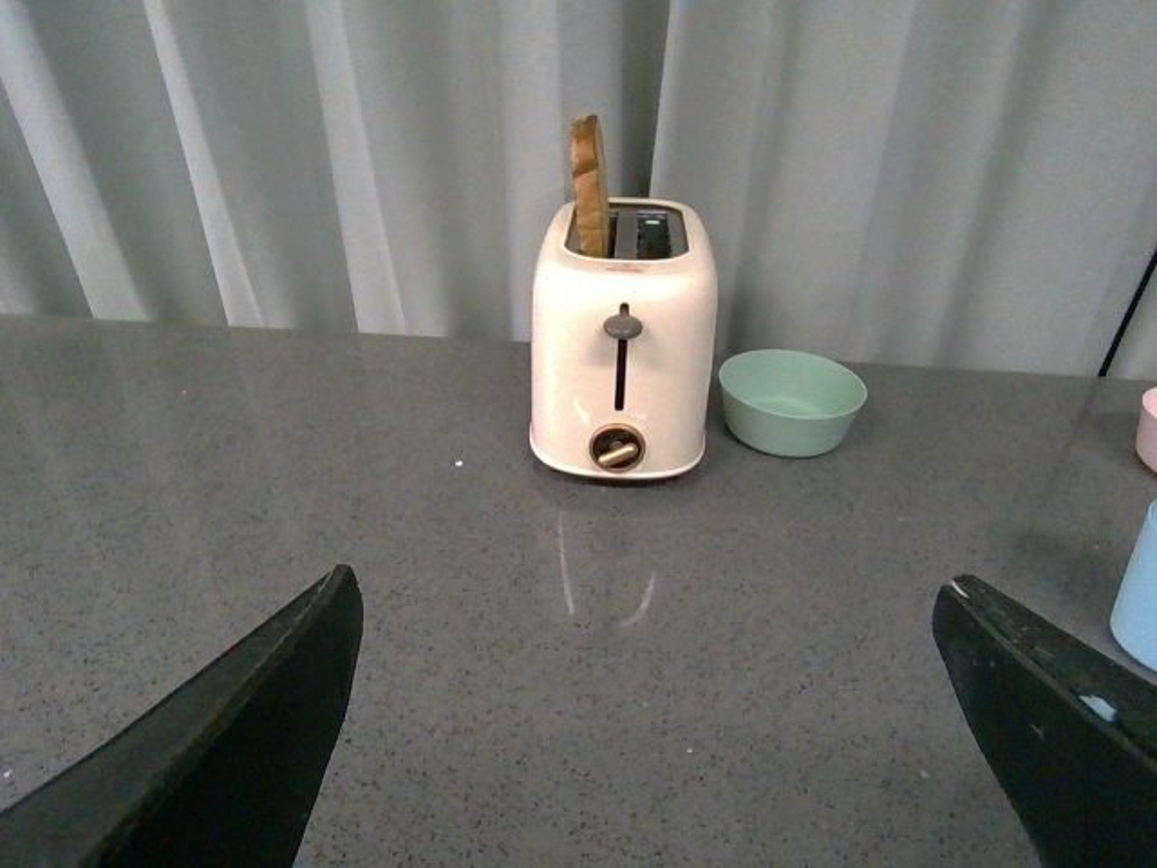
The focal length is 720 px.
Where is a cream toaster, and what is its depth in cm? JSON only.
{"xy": [624, 320], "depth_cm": 45.2}
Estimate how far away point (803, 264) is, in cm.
70.2
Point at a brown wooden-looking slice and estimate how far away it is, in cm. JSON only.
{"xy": [588, 172], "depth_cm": 50.4}
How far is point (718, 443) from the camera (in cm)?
60.7
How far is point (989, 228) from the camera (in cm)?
67.3
